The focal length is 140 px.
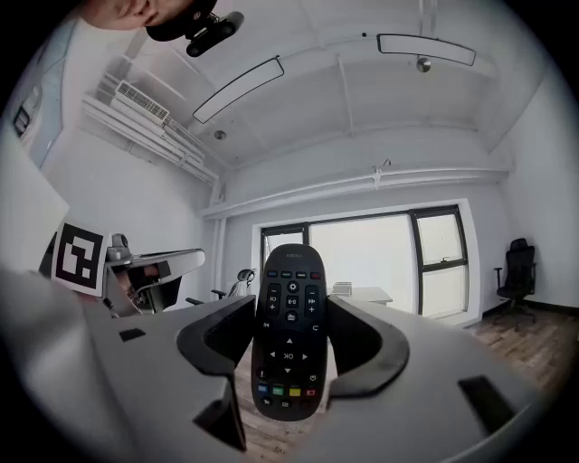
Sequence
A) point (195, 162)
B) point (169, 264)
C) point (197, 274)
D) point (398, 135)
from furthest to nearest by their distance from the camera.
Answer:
1. point (197, 274)
2. point (195, 162)
3. point (398, 135)
4. point (169, 264)

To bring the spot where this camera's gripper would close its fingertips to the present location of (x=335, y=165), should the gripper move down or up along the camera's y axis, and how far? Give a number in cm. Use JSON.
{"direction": "up", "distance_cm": 103.0}

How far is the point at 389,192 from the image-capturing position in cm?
161.0

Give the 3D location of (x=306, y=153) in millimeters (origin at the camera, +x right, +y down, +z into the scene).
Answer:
(251, -1329, 2151)

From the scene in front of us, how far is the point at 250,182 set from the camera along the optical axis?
2522 mm

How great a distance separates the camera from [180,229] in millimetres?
2120

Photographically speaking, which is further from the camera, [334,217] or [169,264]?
[334,217]

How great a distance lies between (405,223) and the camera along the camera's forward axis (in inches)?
67.72

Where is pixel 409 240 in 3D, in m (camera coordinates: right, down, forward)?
(1.747, 0.139, 1.658)

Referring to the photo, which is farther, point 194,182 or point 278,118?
point 194,182

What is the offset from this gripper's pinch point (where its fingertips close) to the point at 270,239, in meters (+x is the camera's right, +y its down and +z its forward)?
(-0.398, 0.113, 2.558)

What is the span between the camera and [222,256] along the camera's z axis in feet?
7.818

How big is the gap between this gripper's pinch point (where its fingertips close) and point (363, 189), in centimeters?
198.0

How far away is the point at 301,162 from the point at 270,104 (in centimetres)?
103.6

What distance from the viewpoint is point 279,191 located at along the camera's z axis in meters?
1.701

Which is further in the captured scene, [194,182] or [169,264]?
[194,182]

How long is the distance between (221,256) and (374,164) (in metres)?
2.963

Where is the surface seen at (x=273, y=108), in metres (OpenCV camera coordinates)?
(-0.273, -1.864, 1.673)

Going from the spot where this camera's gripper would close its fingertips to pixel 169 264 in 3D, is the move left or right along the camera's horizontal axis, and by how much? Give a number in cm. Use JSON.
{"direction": "left", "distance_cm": 14.1}

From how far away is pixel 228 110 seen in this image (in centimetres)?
162.1

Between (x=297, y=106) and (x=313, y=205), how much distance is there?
1.561 meters

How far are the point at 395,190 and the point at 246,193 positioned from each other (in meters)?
2.471

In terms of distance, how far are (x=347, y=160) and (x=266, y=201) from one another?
53.61 inches

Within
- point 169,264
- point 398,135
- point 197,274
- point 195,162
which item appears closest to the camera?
point 169,264

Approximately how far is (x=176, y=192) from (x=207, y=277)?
1719 millimetres

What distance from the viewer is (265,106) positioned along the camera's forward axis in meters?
1.621

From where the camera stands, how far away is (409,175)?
49.18 inches
